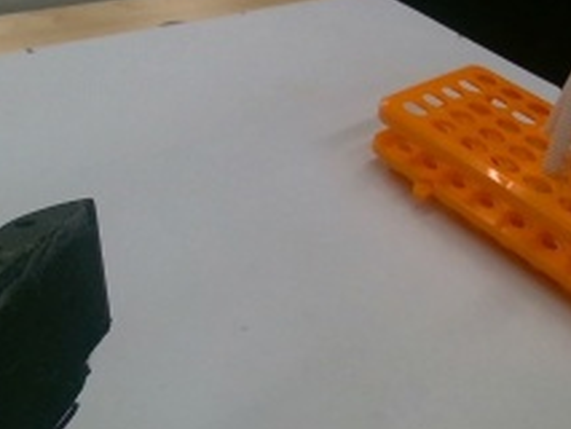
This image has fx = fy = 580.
From where this photo was taken, how far away is the orange rack at (550, 202)? Tell me briefly. Answer: The camera is 12 in from the orange rack at (550, 202).
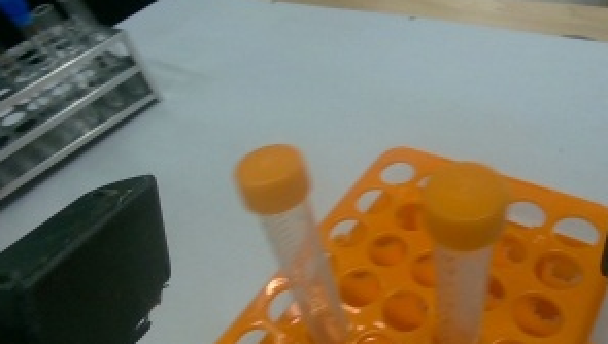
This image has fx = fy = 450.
From where this photo was taken, how far away is the spot at pixel (442, 149)? Tell me briefly. Answer: The camera is 12 in from the spot at pixel (442, 149).
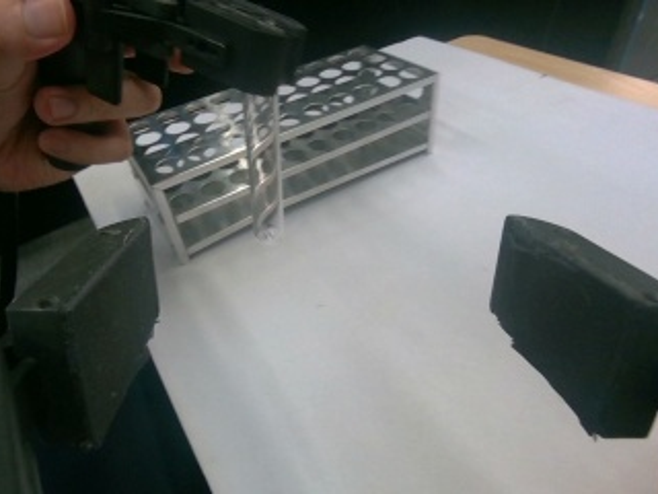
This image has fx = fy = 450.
From where this photo was taken, how far away is the spot at pixel (107, 243)? Tell me briefly. Answer: The camera is 3 in from the spot at pixel (107, 243).
